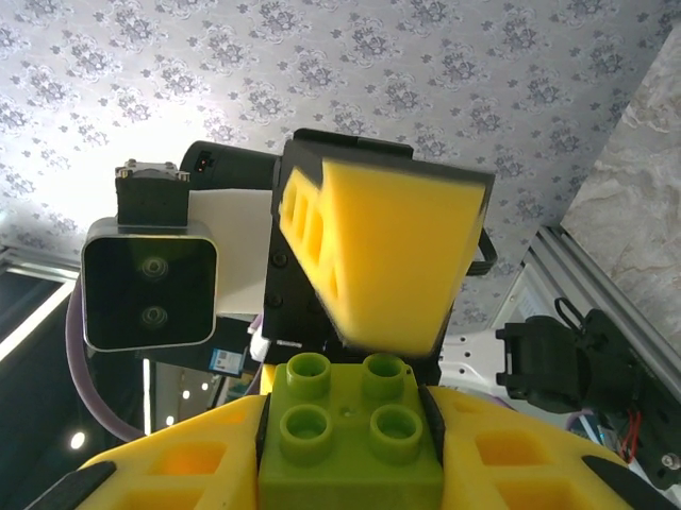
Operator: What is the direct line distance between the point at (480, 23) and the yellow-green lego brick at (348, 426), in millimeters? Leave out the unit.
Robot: 617
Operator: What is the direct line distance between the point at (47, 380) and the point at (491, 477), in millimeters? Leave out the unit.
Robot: 3838
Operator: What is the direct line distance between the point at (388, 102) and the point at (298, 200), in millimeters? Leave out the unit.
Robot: 554
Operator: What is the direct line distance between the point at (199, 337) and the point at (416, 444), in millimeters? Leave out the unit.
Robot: 105
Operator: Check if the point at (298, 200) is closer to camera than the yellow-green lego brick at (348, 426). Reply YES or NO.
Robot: NO
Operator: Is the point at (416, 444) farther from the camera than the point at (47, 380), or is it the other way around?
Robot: point at (47, 380)
